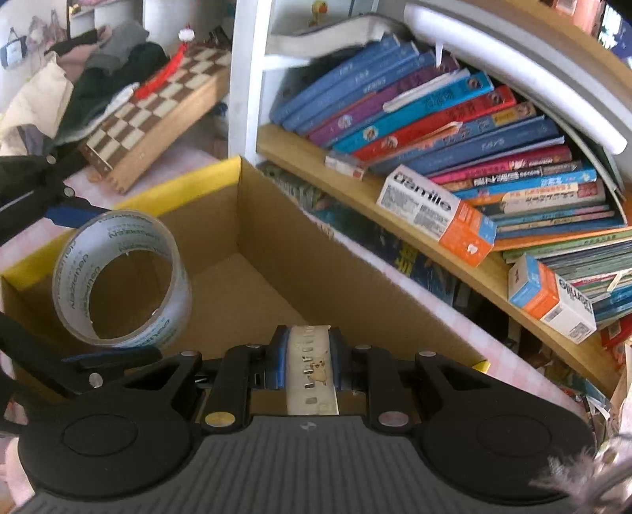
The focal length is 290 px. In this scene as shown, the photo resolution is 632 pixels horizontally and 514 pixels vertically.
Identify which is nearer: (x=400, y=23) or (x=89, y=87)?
(x=400, y=23)

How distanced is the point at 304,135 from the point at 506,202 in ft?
0.98

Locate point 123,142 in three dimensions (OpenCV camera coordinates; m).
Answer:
(-0.246, -0.162, 0.320)

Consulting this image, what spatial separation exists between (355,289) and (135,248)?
0.15 meters

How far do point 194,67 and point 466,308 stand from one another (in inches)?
22.64

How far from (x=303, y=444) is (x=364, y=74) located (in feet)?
1.25

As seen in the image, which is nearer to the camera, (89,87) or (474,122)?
(474,122)

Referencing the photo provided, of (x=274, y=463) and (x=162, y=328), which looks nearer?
(x=274, y=463)

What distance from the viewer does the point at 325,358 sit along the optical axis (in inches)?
4.15

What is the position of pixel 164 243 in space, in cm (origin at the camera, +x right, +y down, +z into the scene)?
(-8.1, -1.1, 15.6)

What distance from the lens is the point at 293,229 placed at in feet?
0.72

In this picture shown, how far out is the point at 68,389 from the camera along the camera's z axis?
3.34 inches

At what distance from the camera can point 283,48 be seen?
0.29 meters

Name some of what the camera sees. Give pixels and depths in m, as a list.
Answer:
- cardboard box [277, 222]: 0.232 m
- watch [312, 368]: 0.102 m

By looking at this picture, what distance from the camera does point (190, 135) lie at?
0.46 m

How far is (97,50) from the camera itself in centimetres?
32.2

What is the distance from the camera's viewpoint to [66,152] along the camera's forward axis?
1.115ft

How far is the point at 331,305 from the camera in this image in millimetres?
225
